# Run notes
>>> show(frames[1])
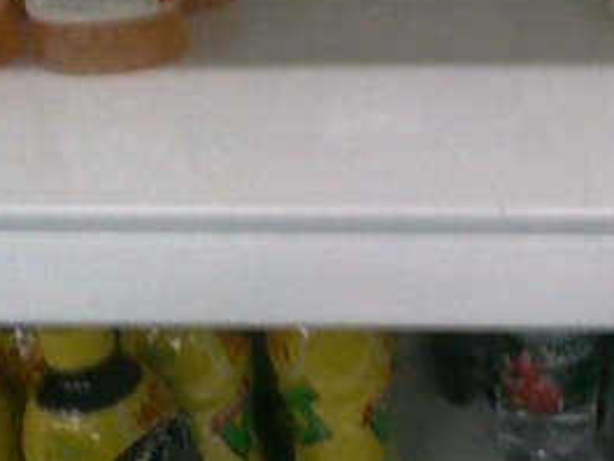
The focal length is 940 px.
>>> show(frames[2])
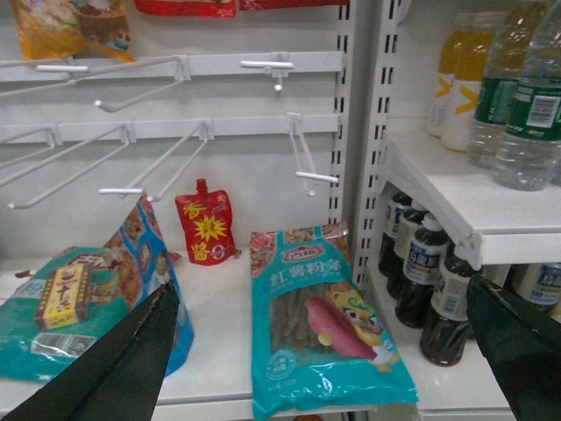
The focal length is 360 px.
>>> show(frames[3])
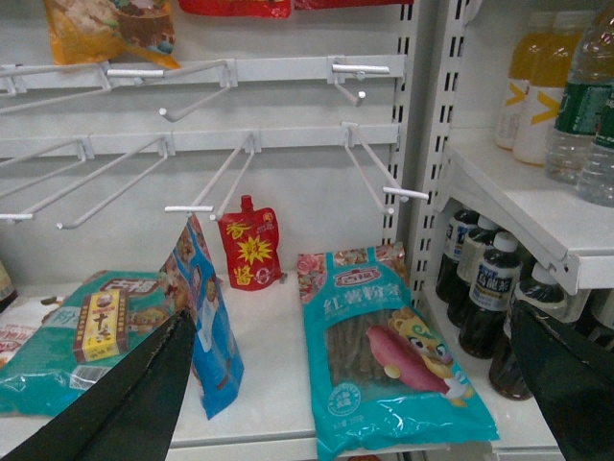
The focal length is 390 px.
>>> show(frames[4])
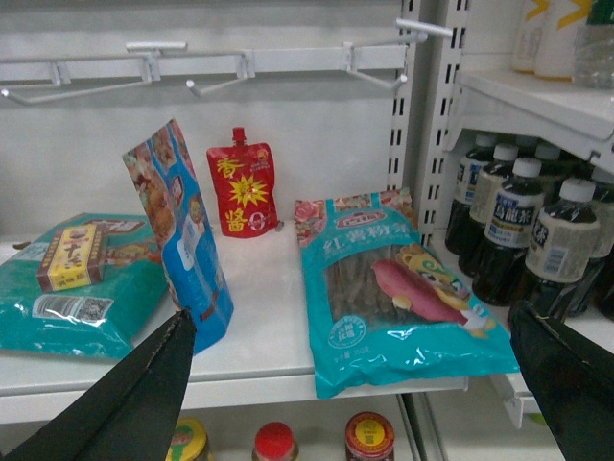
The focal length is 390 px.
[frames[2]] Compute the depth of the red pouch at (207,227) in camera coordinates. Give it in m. 0.666 meters
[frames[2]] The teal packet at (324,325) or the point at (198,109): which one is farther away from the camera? the point at (198,109)
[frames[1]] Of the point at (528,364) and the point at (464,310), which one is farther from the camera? the point at (528,364)
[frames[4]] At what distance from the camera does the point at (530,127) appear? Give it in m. 0.392 meters
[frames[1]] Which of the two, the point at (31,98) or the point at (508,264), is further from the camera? the point at (31,98)
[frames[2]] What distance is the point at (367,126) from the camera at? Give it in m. 0.652 meters
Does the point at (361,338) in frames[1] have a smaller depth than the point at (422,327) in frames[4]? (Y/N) N
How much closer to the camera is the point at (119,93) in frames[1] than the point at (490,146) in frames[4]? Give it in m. 0.198 meters
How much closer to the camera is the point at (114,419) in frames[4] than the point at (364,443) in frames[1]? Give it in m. 0.455 meters
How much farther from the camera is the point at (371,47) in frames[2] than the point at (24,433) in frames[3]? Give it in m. 0.140 meters
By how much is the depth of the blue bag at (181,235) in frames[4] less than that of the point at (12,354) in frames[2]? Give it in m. 0.099 meters
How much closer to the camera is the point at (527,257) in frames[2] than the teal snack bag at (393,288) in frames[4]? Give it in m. 0.094 meters
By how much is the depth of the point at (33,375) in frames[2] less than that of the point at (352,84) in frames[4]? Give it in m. 0.132 meters
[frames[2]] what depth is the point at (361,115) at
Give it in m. 0.661 meters
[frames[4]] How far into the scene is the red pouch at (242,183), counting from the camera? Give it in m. 0.602 meters
